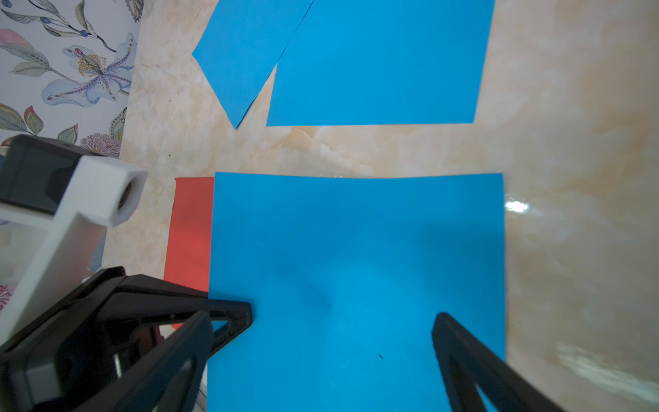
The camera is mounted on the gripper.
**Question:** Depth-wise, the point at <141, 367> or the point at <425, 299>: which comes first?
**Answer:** point at <141, 367>

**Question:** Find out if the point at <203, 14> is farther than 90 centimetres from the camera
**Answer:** No

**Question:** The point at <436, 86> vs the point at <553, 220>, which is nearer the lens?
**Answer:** point at <553, 220>

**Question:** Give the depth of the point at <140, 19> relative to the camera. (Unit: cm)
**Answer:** 58.3

